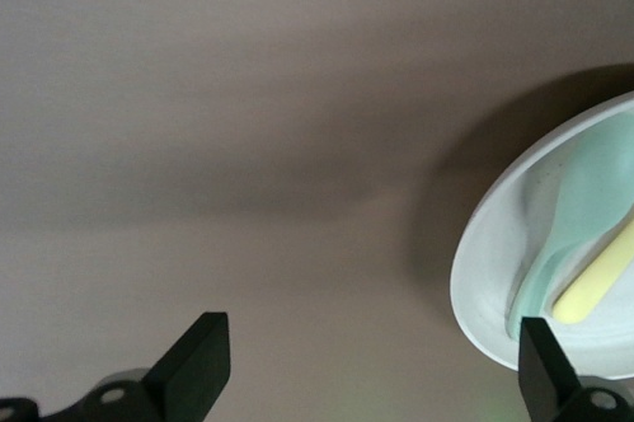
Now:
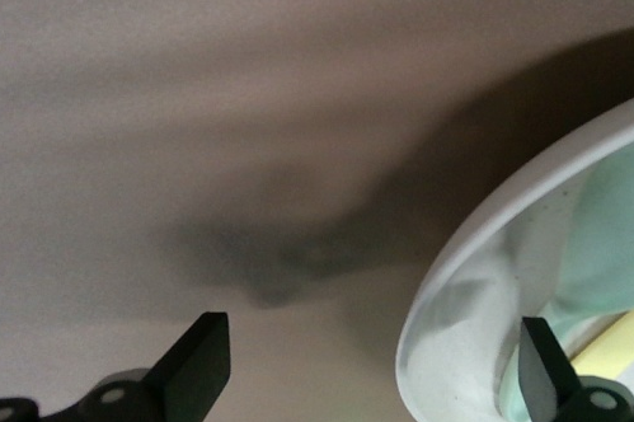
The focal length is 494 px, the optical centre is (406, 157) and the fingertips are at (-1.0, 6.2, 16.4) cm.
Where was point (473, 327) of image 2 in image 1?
[495, 263]
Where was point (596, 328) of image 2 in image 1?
[578, 269]
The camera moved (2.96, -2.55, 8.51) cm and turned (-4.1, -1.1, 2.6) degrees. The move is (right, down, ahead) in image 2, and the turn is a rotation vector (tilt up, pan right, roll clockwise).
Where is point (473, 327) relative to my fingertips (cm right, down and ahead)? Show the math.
In image 1: (495, 263)
Lens distortion: small
Without the rotation = (495, 263) rotated by (4.1, 1.1, -2.6) degrees = (508, 223)
Parallax in y = 223 - 327 = -104 px
Pixels from centre = 223 - 157 = 66 px
Depth = (focal length * move down - pixels from centre * move ahead) / parallax = (494 * (-2.55) - 66 * 8.51) / (-104) = (-1259.7 - 561.66) / (-104) = -1821.36 / (-104) = 17.5 cm
Right of the camera = (x - centre x) * depth / focal length = (473 - 406) * 17.5 / 494 = 2.4 cm
Down from the camera = (y - centre y) * depth / focal length = (327 - 157) * 17.5 / 494 = 6.0 cm
From the fingertips = (right, down, depth) - fingertips = (2.4, 6.0, 17.5) - (-1.0, 6.2, 16.4) = (3.4, -0.2, 1.1) cm
Is that point where the fingertips would close? maybe
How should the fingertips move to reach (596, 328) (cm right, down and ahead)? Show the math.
In image 1: (578, 269)
Lens distortion: small
Without the rotation = (578, 269) rotated by (4.1, 1.1, -2.6) degrees = (590, 225)
Parallax in y = 225 - 328 = -103 px
Pixels from centre = 225 - 157 = 68 px
Depth = (focal length * move down - pixels from centre * move ahead) / parallax = (494 * (-2.55) - 68 * 8.51) / (-103) = (-1259.7 - 578.68) / (-103) = -1838.38 / (-103) = 17.8 cm
Right of the camera = (x - centre x) * depth / focal length = (596 - 406) * 17.8 / 494 = 6.8 cm
Down from the camera = (y - centre y) * depth / focal length = (328 - 157) * 17.8 / 494 = 6.2 cm
From the fingertips = (right, down, depth) - fingertips = (6.8, 6.2, 17.8) - (-1.0, 6.2, 16.4) = (7.8, 0.0, 1.4) cm
Is that point where the fingertips would close? no
